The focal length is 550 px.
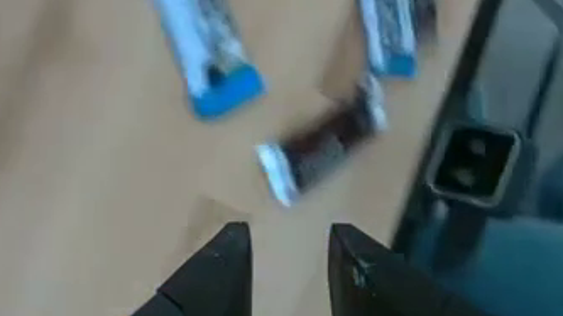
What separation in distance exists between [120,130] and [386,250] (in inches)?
6.06

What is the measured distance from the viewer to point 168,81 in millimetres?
229

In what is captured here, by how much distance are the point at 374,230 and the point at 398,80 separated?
8.7 centimetres

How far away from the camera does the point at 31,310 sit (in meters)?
0.21

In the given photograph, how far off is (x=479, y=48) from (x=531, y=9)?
5.720 feet

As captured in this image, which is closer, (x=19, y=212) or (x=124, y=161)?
(x=19, y=212)

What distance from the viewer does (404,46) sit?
30.4cm

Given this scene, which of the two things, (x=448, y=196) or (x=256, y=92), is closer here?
(x=256, y=92)

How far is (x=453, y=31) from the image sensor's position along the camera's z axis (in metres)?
0.34

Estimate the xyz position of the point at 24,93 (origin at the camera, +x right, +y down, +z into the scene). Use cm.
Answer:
(-9.5, -2.4, 19.5)

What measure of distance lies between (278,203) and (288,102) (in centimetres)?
5.0

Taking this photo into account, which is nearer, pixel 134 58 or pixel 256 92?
pixel 134 58

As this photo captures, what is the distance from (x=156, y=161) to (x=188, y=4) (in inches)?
2.64

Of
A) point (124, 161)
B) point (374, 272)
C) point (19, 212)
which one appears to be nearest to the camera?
point (374, 272)

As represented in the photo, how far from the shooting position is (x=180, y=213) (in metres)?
0.24

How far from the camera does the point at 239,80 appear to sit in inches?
9.58

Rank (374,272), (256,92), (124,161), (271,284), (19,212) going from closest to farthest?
(374,272), (19,212), (124,161), (256,92), (271,284)

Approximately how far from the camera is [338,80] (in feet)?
0.94

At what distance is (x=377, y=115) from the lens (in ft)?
0.98

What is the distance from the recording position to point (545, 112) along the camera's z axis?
202.2 centimetres

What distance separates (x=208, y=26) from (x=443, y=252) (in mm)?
190

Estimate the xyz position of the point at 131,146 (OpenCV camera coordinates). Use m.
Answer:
(-0.062, -0.005, 0.223)

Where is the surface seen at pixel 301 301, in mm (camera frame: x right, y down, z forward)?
(10, 77, 294)
